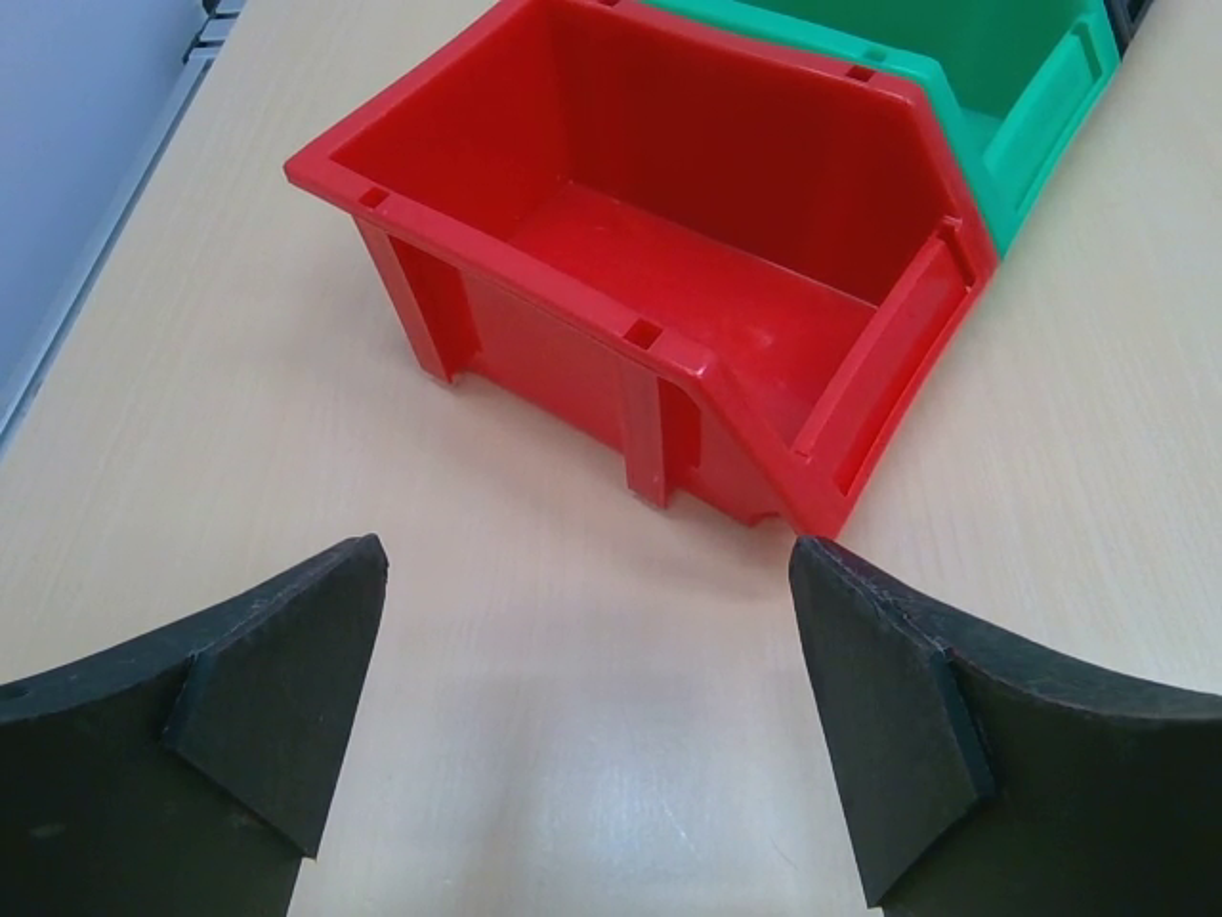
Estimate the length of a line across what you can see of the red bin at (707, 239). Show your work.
Actual size ≈ 18.1 cm
Opposite edges: (408, 75), (924, 376)
Size in the image = √((924 − 408)² + (376 − 75)²) = 597 px
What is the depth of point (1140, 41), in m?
0.33
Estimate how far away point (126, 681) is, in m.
0.08
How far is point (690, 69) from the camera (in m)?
0.24
